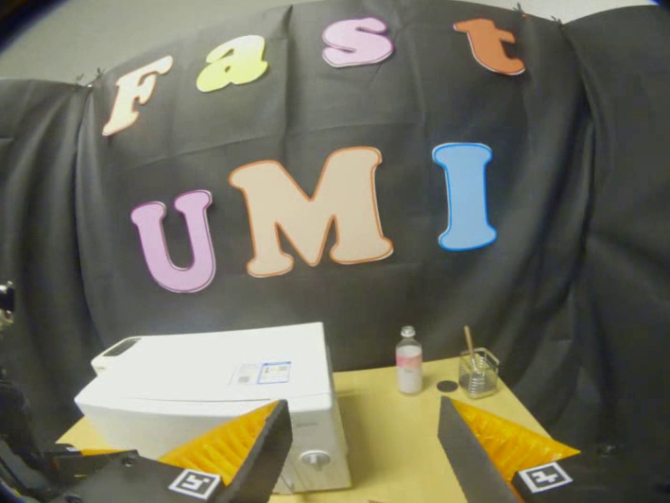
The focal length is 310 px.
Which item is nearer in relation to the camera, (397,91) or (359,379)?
(397,91)

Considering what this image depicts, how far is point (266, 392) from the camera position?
1.130 feet

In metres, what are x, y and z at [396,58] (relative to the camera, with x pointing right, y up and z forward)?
(0.138, 0.566, 0.607)

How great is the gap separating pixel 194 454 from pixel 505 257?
2.534ft

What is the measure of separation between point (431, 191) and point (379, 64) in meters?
0.40

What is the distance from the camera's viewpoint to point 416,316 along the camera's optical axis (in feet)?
2.39

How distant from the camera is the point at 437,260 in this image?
69.9 centimetres

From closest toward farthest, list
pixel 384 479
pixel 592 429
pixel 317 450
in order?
pixel 317 450
pixel 384 479
pixel 592 429

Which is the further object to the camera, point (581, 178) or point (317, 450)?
point (581, 178)

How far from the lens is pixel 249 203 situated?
0.69 meters

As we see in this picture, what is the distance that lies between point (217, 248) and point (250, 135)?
0.33 metres

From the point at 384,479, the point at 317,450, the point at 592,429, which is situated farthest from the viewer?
the point at 592,429

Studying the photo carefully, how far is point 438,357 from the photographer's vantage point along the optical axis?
0.75 meters

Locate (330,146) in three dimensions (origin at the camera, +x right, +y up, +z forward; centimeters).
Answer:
(-1.5, 27.6, 65.8)

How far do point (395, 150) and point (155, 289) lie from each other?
75.9 centimetres

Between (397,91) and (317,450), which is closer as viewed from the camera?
(317,450)

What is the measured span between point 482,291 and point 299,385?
555 millimetres

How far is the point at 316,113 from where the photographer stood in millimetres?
650

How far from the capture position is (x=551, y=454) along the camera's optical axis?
62 mm

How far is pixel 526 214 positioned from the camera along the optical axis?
0.64 meters

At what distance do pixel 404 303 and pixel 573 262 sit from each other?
1.683 ft

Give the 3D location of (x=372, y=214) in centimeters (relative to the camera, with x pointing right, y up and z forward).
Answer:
(8.6, 9.8, 68.4)

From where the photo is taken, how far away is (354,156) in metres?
0.66
